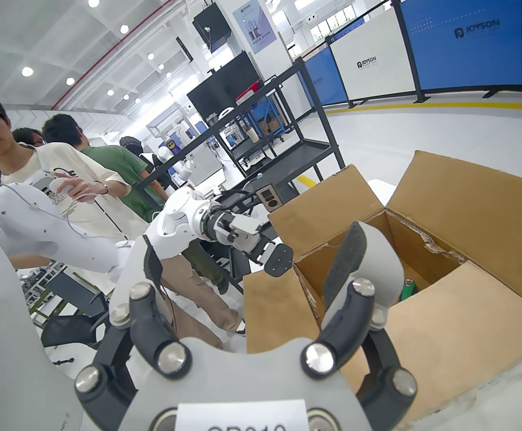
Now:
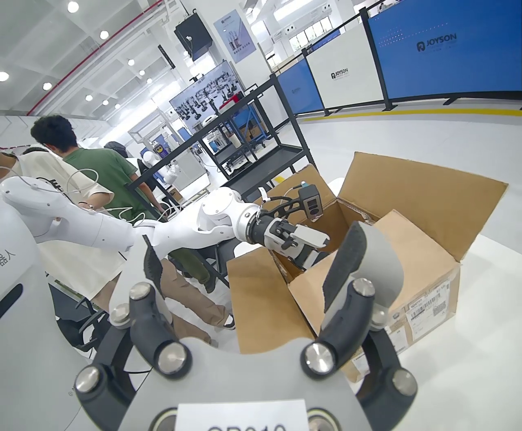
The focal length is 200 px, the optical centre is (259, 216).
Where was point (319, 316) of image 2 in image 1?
hidden
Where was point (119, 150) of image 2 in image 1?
[134, 146]
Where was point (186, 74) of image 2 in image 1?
[205, 66]
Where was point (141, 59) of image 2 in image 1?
[161, 53]
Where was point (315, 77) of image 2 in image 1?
[339, 66]
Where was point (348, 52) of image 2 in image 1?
[376, 38]
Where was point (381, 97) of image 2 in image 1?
[412, 88]
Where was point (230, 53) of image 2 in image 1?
[249, 43]
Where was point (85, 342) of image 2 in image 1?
[98, 339]
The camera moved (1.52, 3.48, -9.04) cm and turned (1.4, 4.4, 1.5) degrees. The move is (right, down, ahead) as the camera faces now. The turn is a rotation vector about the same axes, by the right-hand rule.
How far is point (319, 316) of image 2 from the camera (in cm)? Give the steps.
Match in image 1: hidden, so can't triangulate
Depth ~ 32.2 cm
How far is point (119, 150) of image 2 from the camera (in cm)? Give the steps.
Match in image 1: (134, 146)
Lens distortion: small
Corrected for the turn = (134, 146) rotated by (-1.4, -4.4, -1.5) degrees = (111, 151)
Shift in x = 111 - 119 = -8 px, too small to triangulate
Depth ~ 153.1 cm
